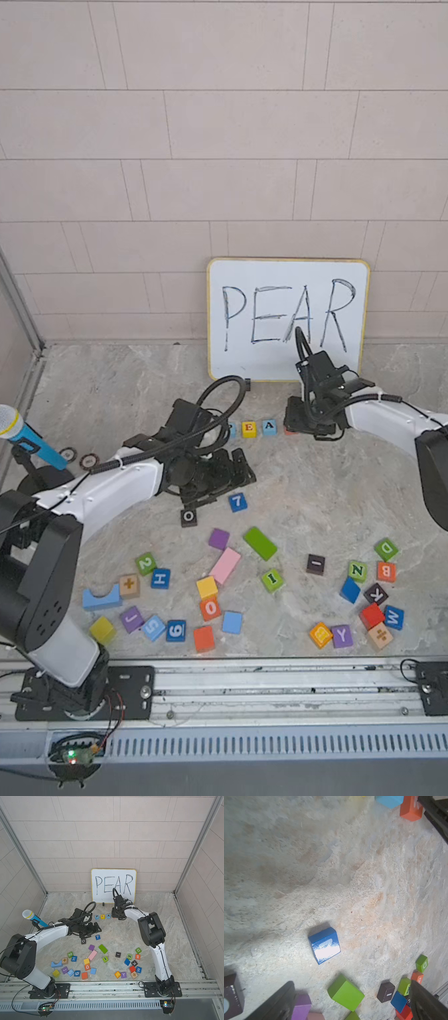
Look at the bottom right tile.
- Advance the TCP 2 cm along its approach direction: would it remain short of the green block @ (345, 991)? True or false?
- True.
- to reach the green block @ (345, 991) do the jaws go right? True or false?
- False.
